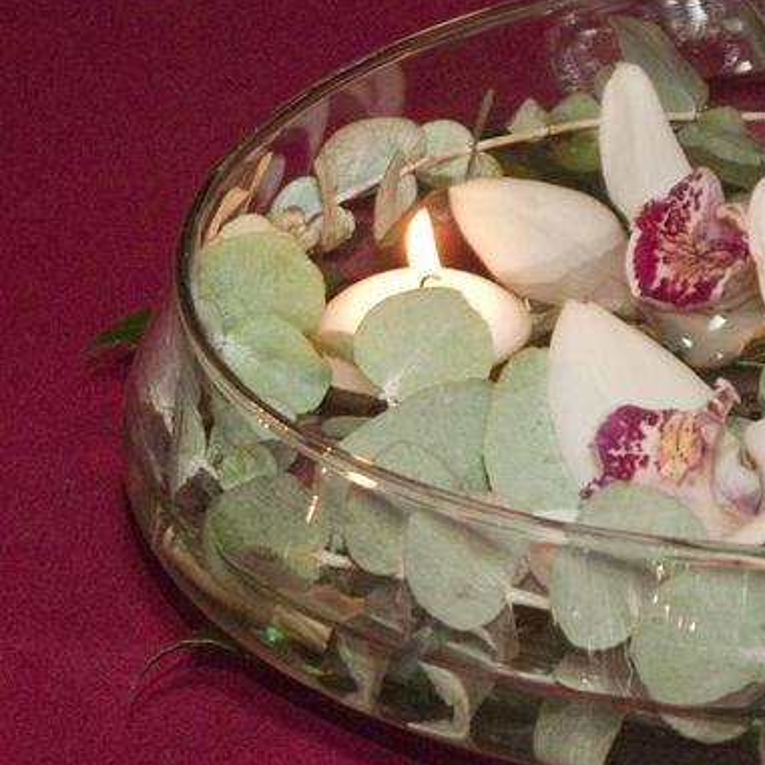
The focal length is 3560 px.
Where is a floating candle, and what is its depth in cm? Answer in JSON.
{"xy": [414, 280], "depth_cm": 83.1}
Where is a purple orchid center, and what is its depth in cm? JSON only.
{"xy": [689, 247], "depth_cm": 80.7}
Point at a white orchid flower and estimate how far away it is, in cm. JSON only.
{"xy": [693, 438], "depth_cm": 71.2}
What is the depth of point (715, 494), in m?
0.713
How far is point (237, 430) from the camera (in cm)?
71.1
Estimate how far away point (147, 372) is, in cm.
76.5
